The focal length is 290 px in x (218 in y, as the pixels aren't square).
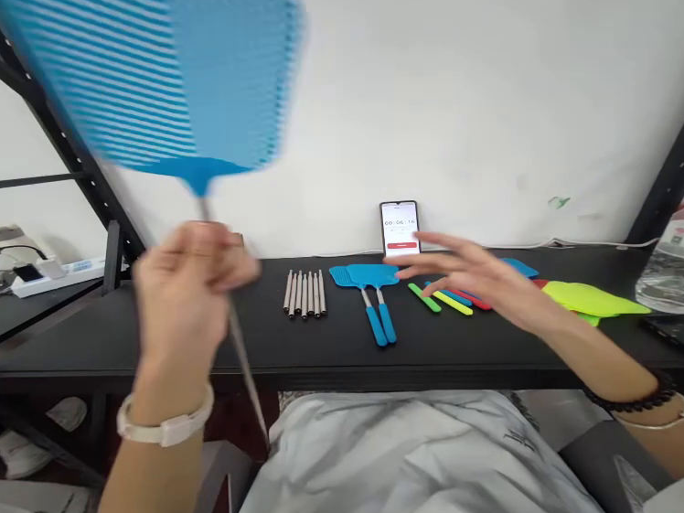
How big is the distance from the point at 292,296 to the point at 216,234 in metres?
0.357

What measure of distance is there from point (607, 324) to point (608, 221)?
0.392 meters

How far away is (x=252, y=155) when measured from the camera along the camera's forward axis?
150 millimetres

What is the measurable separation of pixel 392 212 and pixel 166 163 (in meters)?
0.515

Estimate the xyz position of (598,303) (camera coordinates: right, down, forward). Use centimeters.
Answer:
(36.5, 8.8, 41.6)

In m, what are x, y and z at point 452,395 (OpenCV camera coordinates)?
(0.177, 0.296, 0.471)

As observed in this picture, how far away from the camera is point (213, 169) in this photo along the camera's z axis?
0.500ft

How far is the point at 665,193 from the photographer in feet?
1.871

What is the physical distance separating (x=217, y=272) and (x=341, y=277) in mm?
386

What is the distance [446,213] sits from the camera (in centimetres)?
64.9

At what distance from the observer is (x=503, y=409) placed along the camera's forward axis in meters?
0.441

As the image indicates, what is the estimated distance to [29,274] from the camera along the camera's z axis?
63.7 cm

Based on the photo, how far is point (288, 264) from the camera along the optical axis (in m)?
0.658

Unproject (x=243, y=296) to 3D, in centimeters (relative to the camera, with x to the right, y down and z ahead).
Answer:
(-17.9, 9.5, 53.1)

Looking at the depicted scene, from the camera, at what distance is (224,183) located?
0.647 metres

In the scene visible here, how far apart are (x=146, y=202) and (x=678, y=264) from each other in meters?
0.974

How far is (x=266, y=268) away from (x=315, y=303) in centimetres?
22.1

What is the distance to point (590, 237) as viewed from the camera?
654 millimetres
